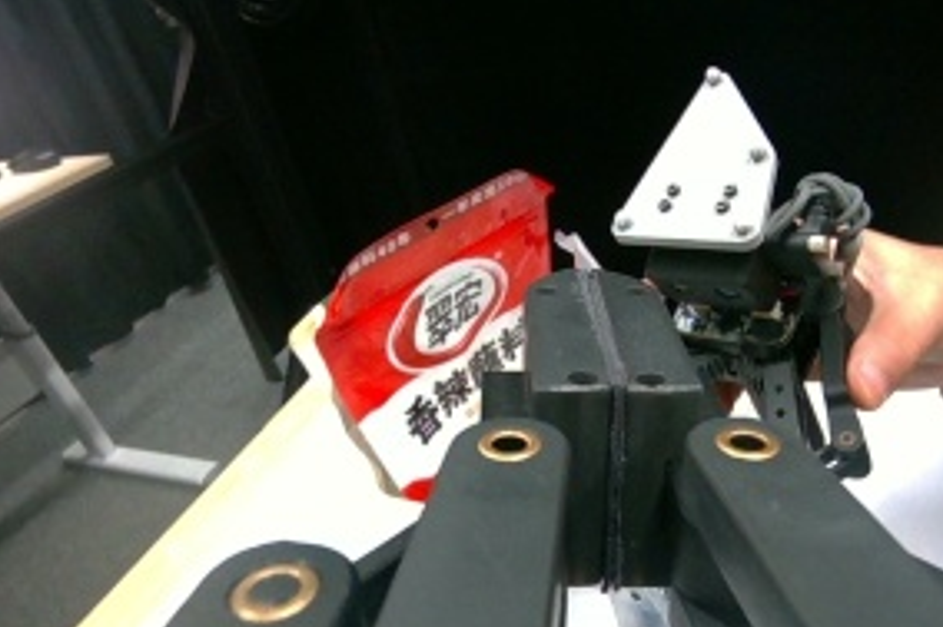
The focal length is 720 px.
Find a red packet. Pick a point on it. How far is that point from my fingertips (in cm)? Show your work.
Where the fingertips would meet: pixel (572, 337), depth ≈ 10.8 cm
Red packet: pixel (420, 326), depth ≈ 40.7 cm
Forward = object depth − fingertip depth = 40.7 − 10.8 = 29.9 cm
Right of the fingertips ≈ -7.3 cm
Down from the fingertips ≈ -1.9 cm
Distance = √(forward² + right² + down²) = √(29.9² + (-7.3)² + (-1.9)²) = 30.8 cm
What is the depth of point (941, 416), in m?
0.49
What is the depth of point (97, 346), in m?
2.27
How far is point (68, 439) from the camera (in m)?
1.93
